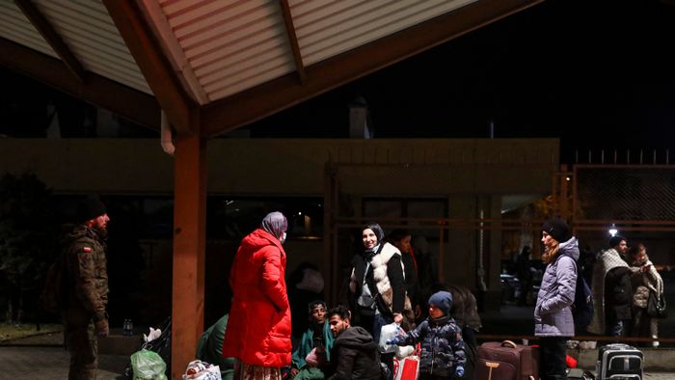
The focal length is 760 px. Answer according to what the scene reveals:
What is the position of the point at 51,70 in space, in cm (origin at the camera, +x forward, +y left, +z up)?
(866, 327, 136)

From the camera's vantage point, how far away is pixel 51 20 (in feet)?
25.8

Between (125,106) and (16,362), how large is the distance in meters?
3.94

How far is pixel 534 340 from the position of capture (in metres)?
10.9

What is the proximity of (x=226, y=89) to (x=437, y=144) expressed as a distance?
27.2 feet

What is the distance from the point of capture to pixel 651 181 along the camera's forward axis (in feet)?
80.9

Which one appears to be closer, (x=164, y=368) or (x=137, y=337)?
(x=164, y=368)

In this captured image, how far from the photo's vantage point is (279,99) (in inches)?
334

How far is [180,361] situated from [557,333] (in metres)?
3.97

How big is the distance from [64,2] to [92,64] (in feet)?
3.87

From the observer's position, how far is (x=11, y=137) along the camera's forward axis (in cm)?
1736

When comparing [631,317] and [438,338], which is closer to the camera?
[438,338]

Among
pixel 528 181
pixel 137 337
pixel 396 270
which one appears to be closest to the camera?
pixel 396 270

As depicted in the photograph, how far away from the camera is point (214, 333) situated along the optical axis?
780 centimetres

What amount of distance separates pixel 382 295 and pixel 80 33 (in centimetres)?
419

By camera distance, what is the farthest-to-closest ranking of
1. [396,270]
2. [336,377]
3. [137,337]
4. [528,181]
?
[528,181] → [137,337] → [396,270] → [336,377]

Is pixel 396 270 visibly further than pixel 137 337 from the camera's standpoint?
No

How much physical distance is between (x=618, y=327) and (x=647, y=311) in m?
0.48

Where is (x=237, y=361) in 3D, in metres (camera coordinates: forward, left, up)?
(6.86, 0.90, -1.55)

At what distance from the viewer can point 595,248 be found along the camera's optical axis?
4266cm

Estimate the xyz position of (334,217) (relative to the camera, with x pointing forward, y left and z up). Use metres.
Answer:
(10.11, 0.05, -0.37)

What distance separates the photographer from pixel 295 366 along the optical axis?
8.09 m

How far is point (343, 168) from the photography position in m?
16.2
